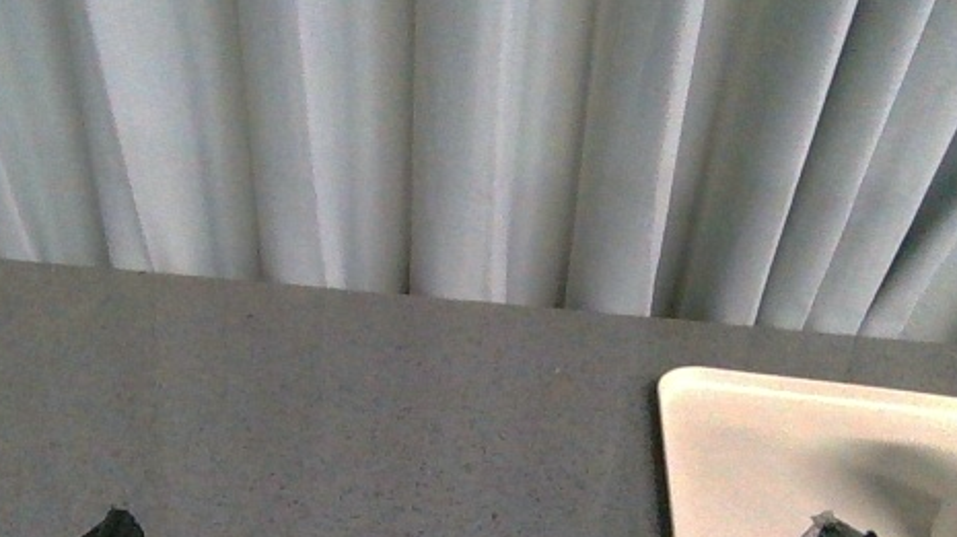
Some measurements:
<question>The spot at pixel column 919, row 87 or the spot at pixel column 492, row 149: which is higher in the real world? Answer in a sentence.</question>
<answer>It's the spot at pixel column 919, row 87.</answer>
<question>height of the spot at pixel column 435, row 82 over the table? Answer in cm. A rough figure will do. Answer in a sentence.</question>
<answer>It's 19 centimetres up.</answer>
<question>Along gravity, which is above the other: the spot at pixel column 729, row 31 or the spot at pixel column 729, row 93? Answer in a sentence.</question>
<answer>It's the spot at pixel column 729, row 31.</answer>
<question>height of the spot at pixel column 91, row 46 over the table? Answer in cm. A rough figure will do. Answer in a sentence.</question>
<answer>It's 21 centimetres up.</answer>
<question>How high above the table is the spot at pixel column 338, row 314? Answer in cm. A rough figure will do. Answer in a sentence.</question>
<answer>It's 0 centimetres up.</answer>
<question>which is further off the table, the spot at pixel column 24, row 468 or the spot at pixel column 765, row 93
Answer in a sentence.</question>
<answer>It's the spot at pixel column 765, row 93.</answer>
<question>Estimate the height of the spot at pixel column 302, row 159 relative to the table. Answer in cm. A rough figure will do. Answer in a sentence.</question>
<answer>Its height is 12 centimetres.</answer>
